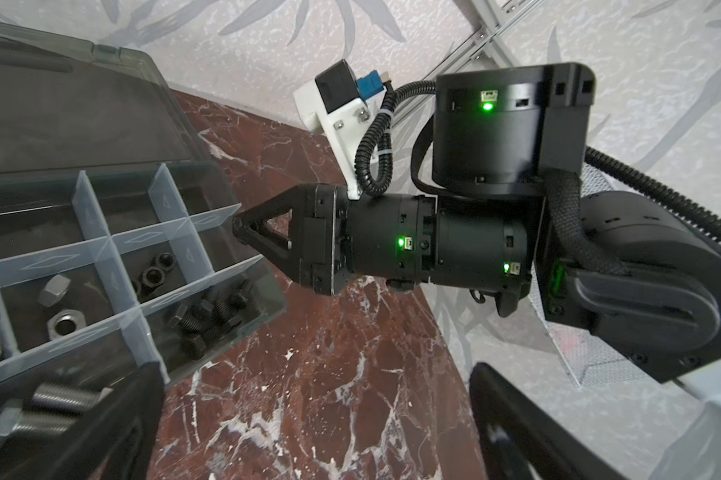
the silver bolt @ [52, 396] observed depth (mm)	220
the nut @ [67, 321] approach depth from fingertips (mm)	129
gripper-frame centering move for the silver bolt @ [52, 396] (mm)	left by 192, down by 125
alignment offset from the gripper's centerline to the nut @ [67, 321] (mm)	left by 209, down by 105
